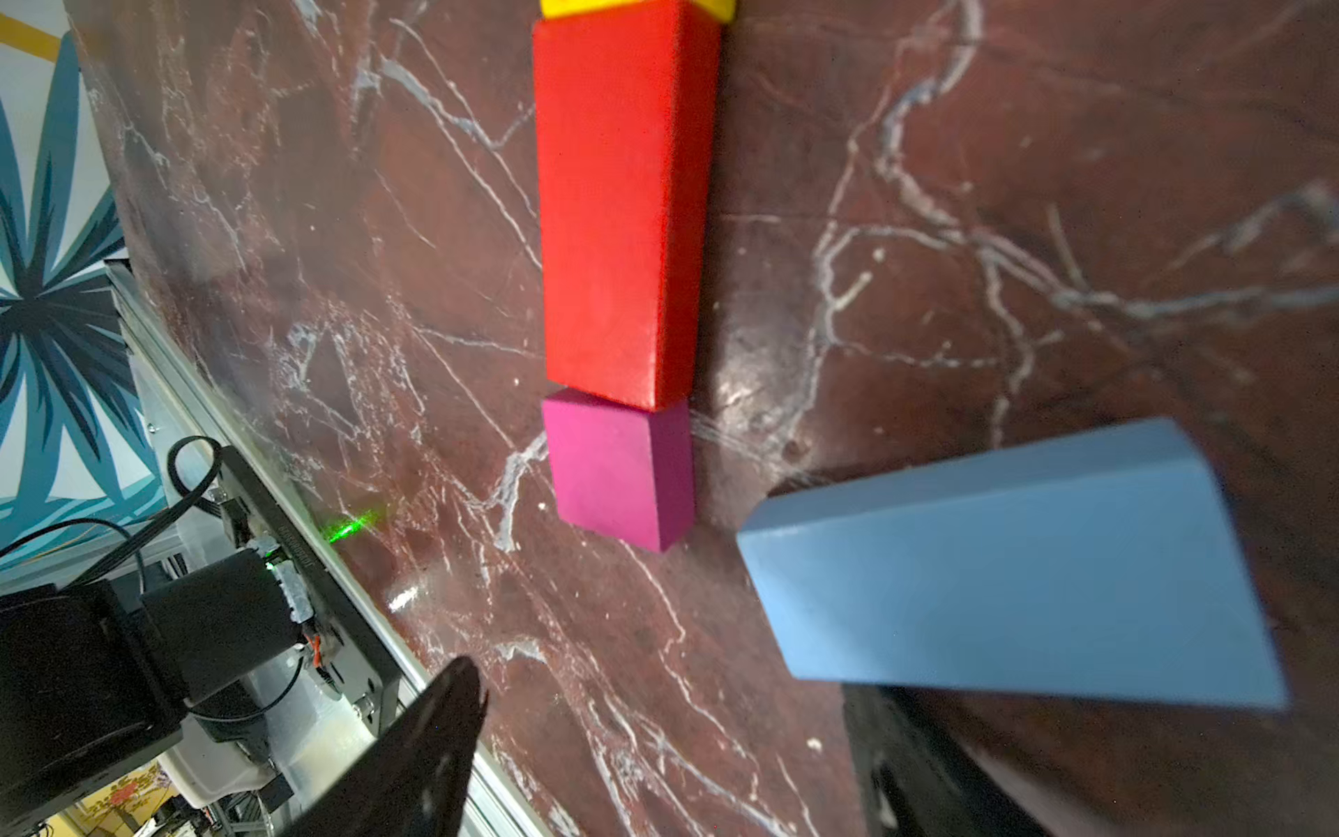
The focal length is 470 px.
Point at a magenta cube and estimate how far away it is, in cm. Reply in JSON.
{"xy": [616, 472], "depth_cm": 9.9}
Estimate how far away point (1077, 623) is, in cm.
6.0
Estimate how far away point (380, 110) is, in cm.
13.3
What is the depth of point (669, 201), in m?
0.08
